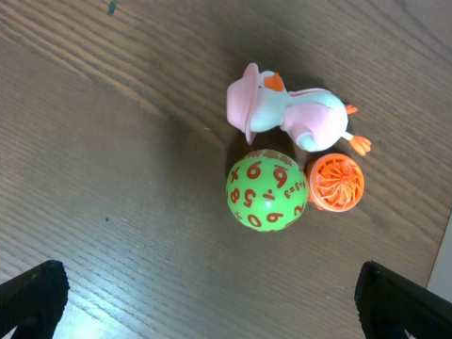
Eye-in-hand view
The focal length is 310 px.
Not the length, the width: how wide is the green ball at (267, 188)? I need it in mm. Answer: roughly 61 millimeters
